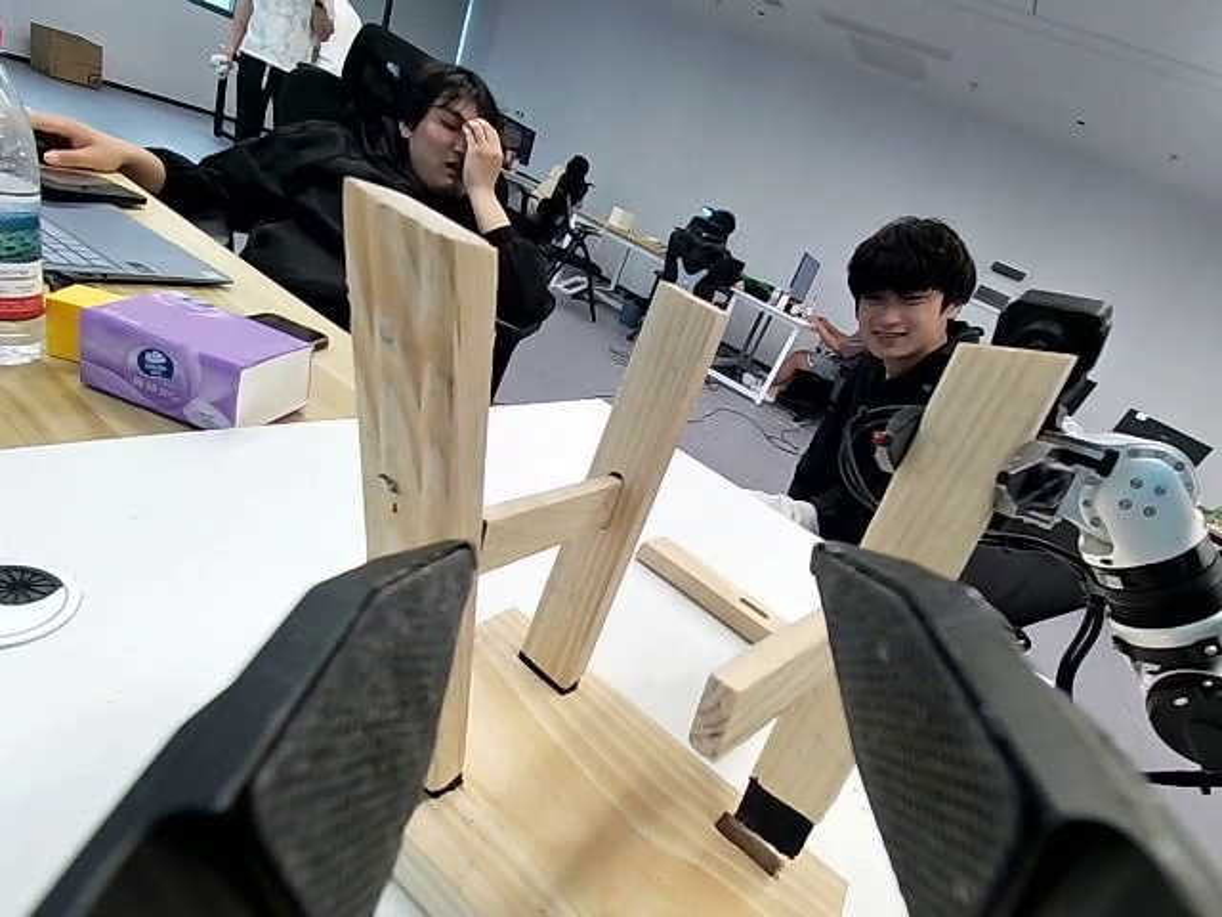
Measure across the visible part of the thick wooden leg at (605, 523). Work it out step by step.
True size ≈ 21.6 cm
Opposite edges: (544, 677), (695, 299)
Apparent size = √((695 - 544)² + (677 - 299)²) = 407 px
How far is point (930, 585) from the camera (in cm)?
7.1
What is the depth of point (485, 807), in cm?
25.4
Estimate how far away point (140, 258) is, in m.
0.657
